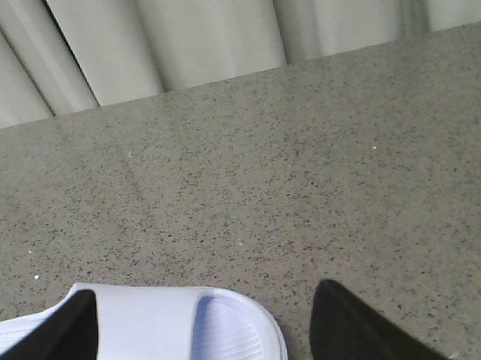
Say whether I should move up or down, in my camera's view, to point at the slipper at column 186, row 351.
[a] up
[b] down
b
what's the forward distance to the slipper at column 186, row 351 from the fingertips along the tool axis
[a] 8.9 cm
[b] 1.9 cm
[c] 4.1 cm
a
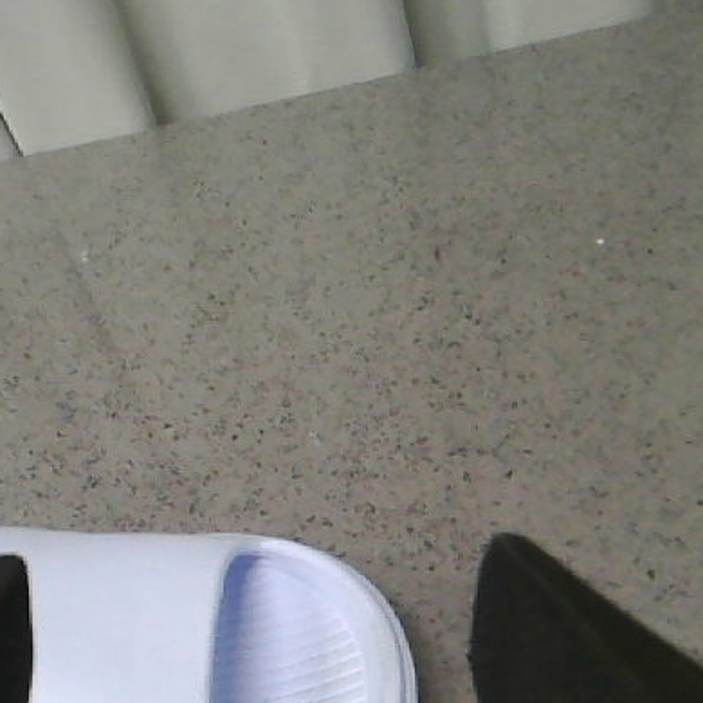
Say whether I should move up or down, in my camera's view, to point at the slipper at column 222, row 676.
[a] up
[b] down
b
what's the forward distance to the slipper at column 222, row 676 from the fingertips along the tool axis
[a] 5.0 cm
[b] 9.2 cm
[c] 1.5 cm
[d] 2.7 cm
b
